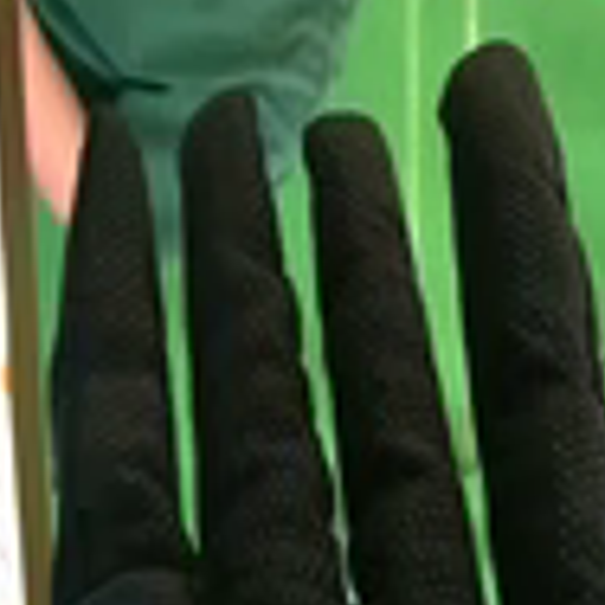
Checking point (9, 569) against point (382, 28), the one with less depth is point (9, 569).
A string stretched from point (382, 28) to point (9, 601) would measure 110 centimeters.
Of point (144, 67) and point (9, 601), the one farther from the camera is point (144, 67).
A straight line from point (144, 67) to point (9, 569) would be 50 centimeters long.
